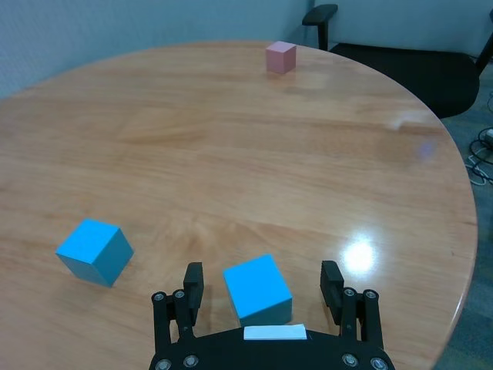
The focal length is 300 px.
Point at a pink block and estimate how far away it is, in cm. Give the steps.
Position in the image: (281, 53)
Opposite edges: (281, 42), (281, 73)
Span in pixels = 73 − 42 = 31 px
Actual span ≈ 4.2 cm
Distance = focal length × actual span ÷ span in pixels = 300 × 4.2 ÷ 31 = 40.6 cm
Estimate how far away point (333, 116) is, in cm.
32.9
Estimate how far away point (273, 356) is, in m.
0.10
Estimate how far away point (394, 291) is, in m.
0.18
